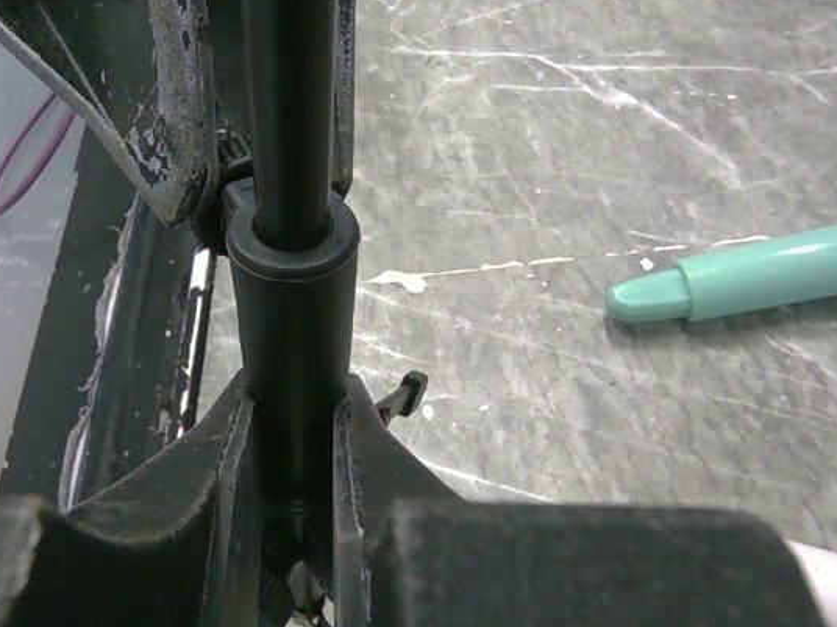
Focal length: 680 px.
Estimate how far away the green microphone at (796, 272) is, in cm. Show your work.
True span ≈ 3.2 cm
Endpoints: (788, 236), (803, 302)
Span in the image = √((803 - 788)² + (302 - 236)²) = 68 px
Distance from the camera = focal length × true span / span in the image = 680 × 3.2 / 68 = 32.0 cm
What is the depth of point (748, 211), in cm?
36.2
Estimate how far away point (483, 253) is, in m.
0.39
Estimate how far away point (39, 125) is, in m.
0.56
